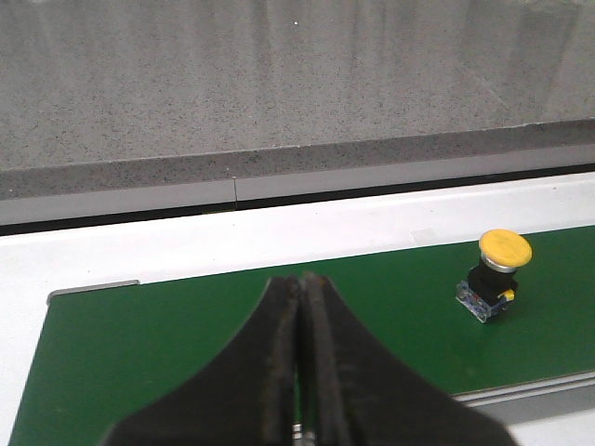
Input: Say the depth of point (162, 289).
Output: 41.1 cm
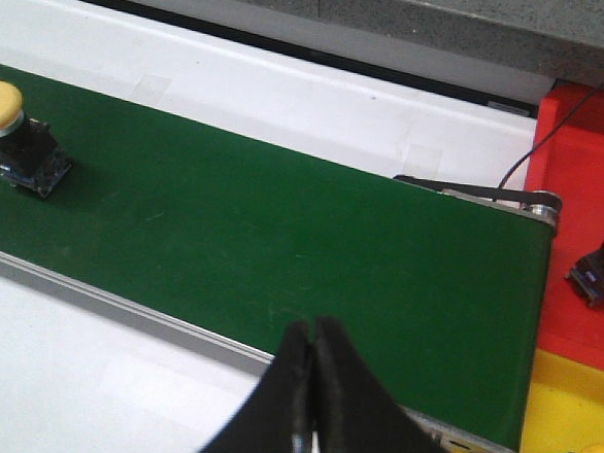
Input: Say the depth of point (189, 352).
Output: 37.2 cm
